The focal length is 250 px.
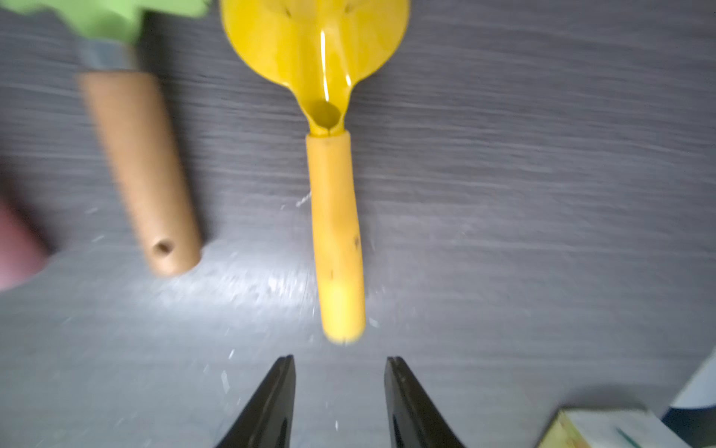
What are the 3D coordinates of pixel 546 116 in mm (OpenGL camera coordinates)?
(100, 51, -127)

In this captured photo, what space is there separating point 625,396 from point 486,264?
19.1cm

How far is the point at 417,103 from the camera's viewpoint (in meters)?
0.120

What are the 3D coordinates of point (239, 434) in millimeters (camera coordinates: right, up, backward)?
(-27, -48, -61)

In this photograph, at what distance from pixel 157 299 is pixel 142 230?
0.058 metres

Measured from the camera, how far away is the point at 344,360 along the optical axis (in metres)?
0.175

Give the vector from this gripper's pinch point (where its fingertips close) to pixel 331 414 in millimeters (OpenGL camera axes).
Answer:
(-14, -86, -99)

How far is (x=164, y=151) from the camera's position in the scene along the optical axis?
0.349 feet

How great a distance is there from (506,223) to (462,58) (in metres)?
0.087

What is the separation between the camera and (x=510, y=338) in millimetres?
178

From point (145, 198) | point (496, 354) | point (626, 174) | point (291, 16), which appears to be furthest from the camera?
point (496, 354)

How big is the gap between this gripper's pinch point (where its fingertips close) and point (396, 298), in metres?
0.071

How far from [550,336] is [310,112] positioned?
21.4 centimetres

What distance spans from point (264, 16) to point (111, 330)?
0.187m

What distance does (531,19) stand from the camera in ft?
0.365

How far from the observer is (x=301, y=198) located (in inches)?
5.24

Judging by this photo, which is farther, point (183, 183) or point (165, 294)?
point (165, 294)

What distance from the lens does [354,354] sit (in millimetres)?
174

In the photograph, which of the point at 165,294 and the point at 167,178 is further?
the point at 165,294

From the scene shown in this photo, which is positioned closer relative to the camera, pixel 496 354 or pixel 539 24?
pixel 539 24

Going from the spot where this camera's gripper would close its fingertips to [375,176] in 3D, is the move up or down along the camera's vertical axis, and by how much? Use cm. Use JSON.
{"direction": "up", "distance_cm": 7.4}

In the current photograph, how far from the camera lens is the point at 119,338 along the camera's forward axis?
157 mm

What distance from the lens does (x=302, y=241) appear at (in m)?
0.142

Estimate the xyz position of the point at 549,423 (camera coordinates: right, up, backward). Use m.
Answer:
(0.173, -0.159, -0.215)

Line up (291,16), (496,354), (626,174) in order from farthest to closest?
(496,354)
(626,174)
(291,16)

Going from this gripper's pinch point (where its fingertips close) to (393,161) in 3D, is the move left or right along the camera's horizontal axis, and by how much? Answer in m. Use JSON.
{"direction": "right", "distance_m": 0.023}

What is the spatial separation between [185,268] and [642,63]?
240 mm
